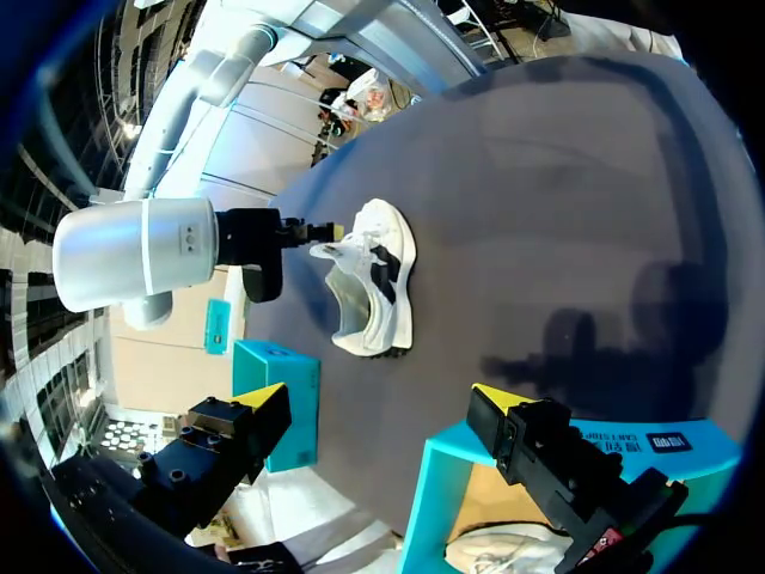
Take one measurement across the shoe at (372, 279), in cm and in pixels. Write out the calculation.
True size ≈ 13.9 cm
Edges: (331, 290), (411, 270)
Size in pixels = √((411 − 331)² + (290 − 270)²) = 82 px
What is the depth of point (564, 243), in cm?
26.1
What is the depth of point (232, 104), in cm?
123.6
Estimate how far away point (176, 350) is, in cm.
178.8
